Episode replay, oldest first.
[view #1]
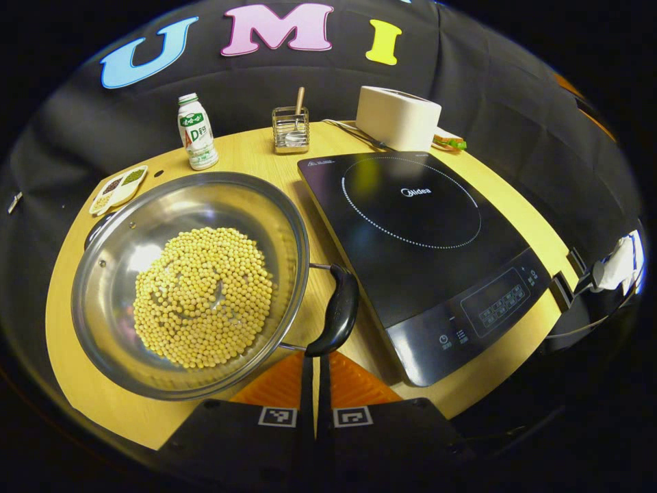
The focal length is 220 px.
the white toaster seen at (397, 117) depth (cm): 37.6
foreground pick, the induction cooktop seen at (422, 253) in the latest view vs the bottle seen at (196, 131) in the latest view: induction cooktop
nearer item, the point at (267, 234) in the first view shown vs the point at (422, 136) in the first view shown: point at (267, 234) in the first view shown
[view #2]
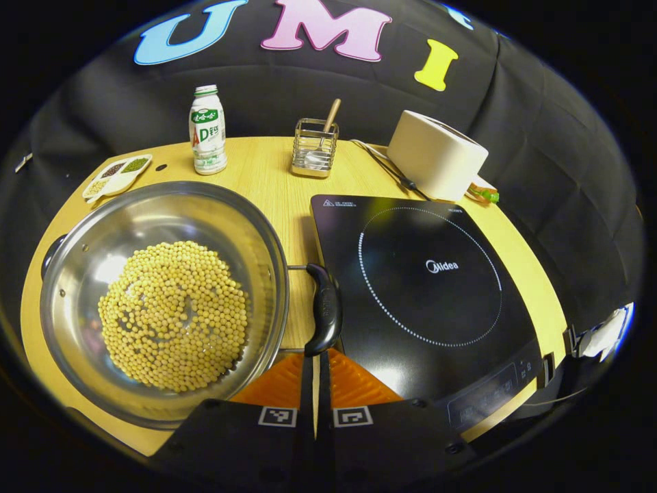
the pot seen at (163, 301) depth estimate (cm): 17.4
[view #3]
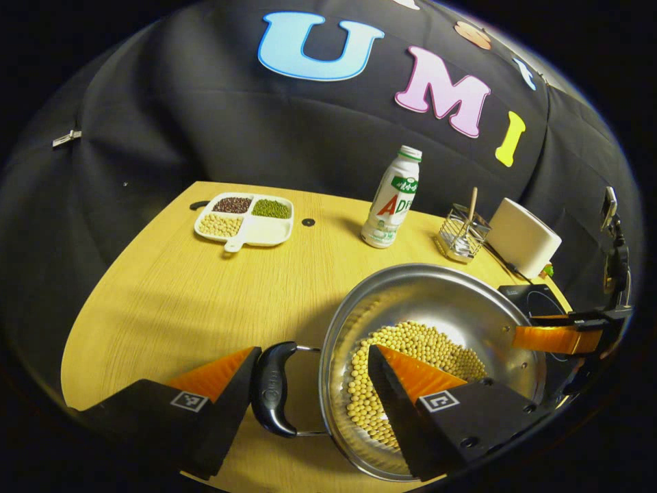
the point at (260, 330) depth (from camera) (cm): 20.6
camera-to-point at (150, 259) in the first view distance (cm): 21.8
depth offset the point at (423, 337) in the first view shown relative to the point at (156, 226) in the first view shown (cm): -7.5
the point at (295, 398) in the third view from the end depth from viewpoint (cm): 7.4
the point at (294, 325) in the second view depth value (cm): 19.6
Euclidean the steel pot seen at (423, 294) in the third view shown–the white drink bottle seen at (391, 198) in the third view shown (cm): 17.8
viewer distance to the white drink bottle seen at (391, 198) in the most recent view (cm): 33.7
